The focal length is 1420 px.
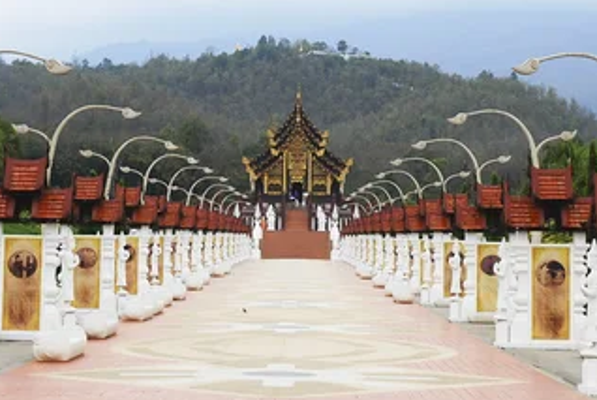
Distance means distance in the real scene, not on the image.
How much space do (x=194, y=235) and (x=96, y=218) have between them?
36.2m

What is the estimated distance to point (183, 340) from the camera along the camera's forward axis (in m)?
33.2

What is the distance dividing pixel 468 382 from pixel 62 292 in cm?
998

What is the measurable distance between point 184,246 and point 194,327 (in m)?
25.5

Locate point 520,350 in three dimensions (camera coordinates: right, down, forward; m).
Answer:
(4.87, 3.28, 31.24)

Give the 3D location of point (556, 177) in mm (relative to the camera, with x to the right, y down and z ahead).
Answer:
(5751, -504, 31662)

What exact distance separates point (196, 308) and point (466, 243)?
33.8 ft

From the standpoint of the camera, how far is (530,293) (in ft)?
104

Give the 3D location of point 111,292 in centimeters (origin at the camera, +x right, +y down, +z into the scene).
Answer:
(-478, 235, 3631)

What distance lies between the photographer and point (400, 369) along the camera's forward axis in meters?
26.7

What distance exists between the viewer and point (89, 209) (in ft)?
123

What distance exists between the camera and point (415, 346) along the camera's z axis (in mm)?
32349

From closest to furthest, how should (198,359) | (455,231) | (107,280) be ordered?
(198,359), (107,280), (455,231)

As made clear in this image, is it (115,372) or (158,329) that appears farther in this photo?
(158,329)

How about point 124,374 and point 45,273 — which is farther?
point 45,273

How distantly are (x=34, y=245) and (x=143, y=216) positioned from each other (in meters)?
18.8

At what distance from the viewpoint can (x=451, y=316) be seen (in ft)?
137

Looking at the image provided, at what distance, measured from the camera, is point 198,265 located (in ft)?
221

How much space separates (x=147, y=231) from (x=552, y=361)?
82.0 feet

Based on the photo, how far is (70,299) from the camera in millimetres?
31264

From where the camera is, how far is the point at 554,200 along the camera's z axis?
1230 inches

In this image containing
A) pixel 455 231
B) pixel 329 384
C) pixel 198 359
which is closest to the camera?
pixel 329 384

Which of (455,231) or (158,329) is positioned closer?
(158,329)
